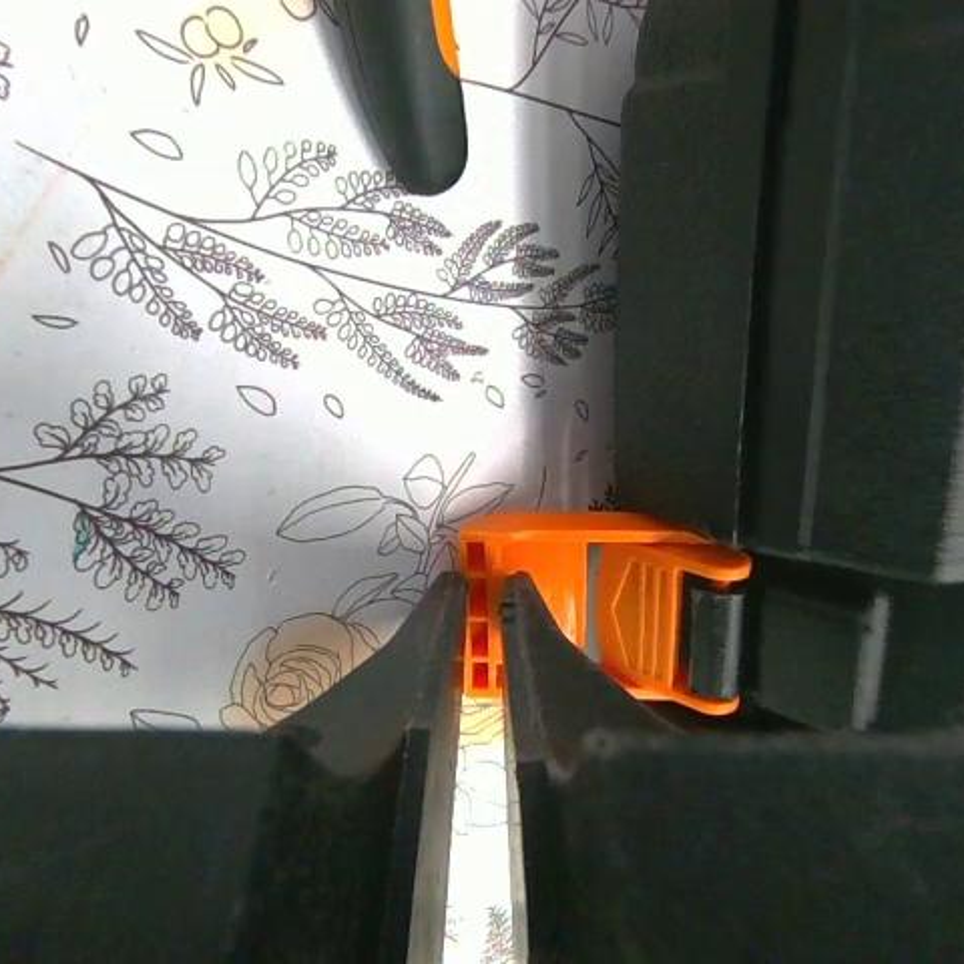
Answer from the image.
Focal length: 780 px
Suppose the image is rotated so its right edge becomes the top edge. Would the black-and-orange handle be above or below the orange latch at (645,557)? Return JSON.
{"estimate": "below"}

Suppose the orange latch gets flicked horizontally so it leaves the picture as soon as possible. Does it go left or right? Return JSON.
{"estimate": "right"}

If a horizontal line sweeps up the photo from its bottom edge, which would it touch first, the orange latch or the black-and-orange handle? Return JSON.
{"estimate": "the orange latch"}

